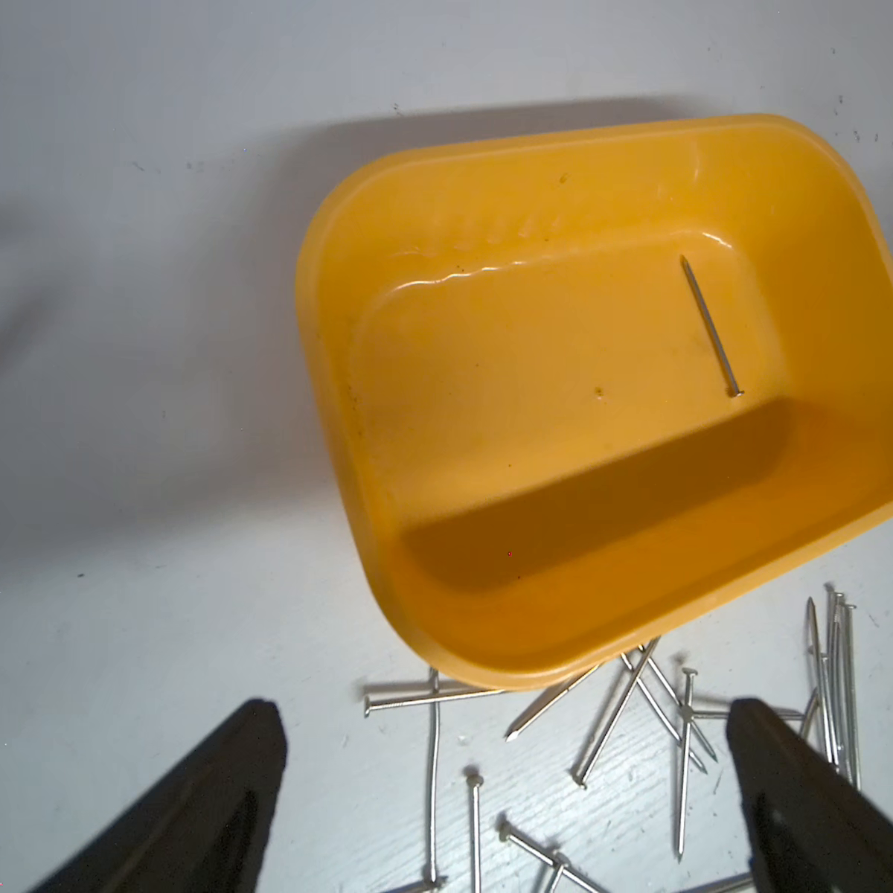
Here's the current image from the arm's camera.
How far does the hand need to go straight ahead to be even with the nail at pixel (585,767)? Answer in a sentence.
Answer:
Along the tool axis, the nail at pixel (585,767) sits beyond the tool tip by 0.066 m.
As the gripper's camera sees it, which way, up or down, to aim at the nail at pixel (585,767)? Answer in a sentence.
Answer:
As shown by the wrist cam, the gripper reaches the nail at pixel (585,767) in aim by moving down.
How far do I shift left or right to line up with the nail at pixel (585,767)? Answer in a sentence.
Answer:
To be in line with the nail at pixel (585,767), the fingertips should slide 0.031 m to the right.
